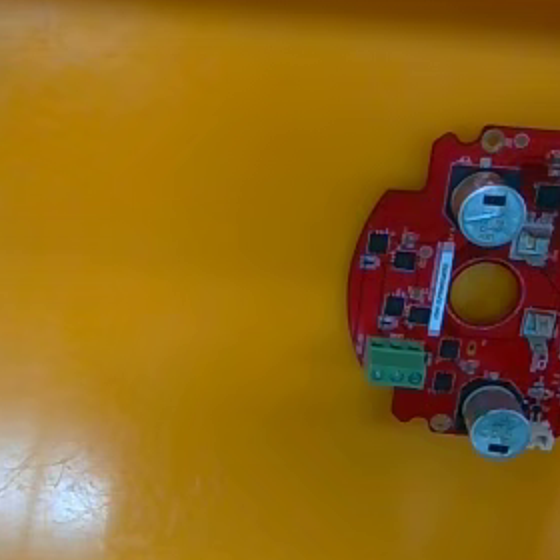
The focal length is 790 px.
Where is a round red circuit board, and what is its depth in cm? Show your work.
Location: (507, 285)
Endpoints: (512, 131), (512, 399)
Size in pixels = 399 - 131 = 268 px
True size ≈ 7.7 cm
Depth = focal length * true size / size in pixels = 790 * 7.7 / 268 = 22.7 cm
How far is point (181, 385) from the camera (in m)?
0.237
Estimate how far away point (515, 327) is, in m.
0.219
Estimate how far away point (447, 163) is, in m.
0.206
